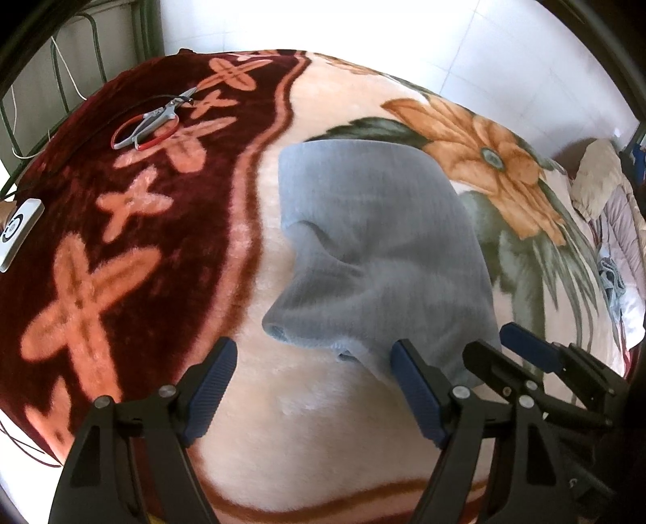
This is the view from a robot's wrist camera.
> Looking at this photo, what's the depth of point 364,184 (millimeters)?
183
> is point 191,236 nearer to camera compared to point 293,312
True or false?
False.
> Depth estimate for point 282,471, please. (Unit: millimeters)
118
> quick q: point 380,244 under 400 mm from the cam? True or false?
True.
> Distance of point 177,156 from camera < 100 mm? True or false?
False.
